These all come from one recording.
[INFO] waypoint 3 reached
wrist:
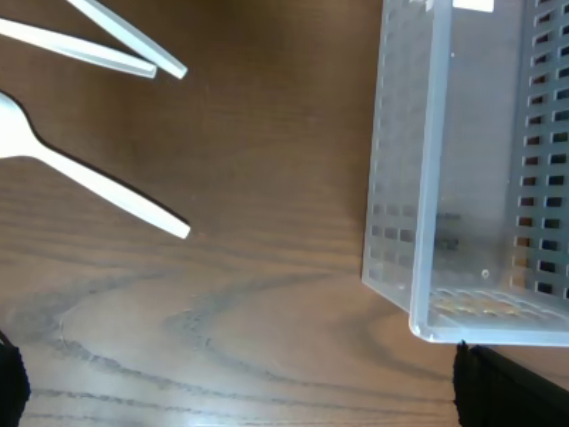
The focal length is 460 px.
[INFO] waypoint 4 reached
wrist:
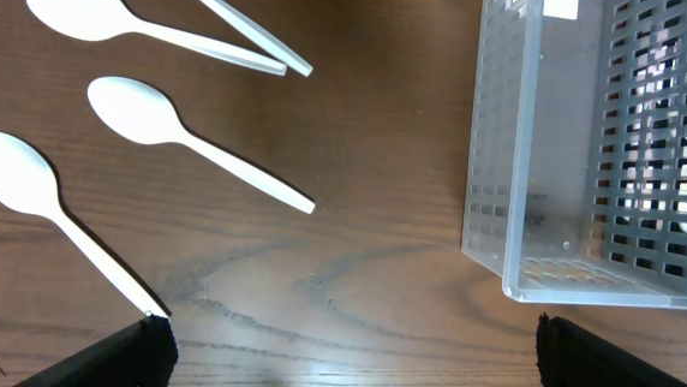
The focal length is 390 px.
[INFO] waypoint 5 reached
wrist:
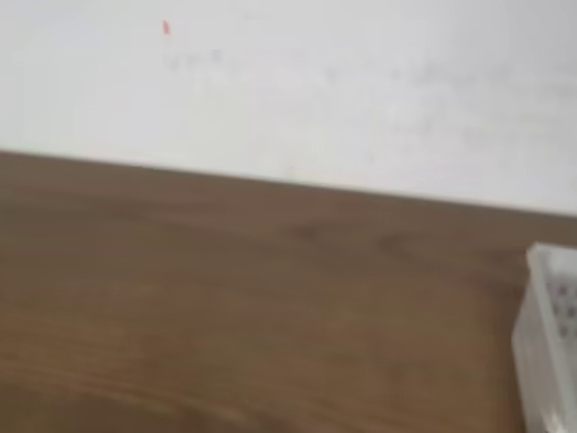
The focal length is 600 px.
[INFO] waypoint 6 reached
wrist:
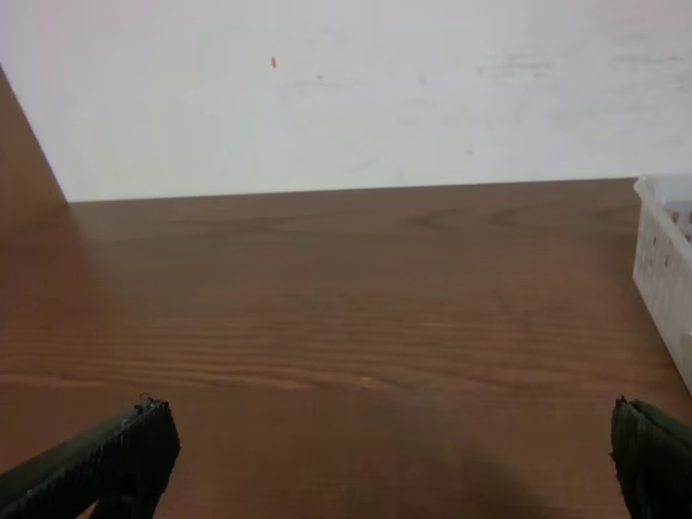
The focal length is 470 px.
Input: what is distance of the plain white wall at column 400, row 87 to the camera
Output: That's 55.1 cm.
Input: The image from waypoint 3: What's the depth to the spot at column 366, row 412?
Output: Depth: 31.4 cm.
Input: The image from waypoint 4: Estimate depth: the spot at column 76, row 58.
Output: Estimated at 25.8 cm.
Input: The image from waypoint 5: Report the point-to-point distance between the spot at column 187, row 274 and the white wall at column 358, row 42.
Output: Close to 28.9 cm.
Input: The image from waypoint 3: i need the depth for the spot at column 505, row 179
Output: Close to 33.4 cm.
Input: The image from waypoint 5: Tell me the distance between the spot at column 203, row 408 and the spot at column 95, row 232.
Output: About 25.0 cm.
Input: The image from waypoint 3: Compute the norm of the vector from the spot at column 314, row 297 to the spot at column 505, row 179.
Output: Close to 15.7 cm.
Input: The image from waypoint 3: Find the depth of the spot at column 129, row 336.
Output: Around 27.2 cm.
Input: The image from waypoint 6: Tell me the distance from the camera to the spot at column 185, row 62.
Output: 58.1 cm.
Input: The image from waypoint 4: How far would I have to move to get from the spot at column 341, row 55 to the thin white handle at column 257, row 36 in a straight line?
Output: I get 6.0 cm.
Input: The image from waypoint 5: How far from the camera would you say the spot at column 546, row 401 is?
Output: 39.3 cm.
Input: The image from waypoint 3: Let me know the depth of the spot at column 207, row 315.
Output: Its depth is about 28.4 cm.
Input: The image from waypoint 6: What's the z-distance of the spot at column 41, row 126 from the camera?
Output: The depth is 66.1 cm.
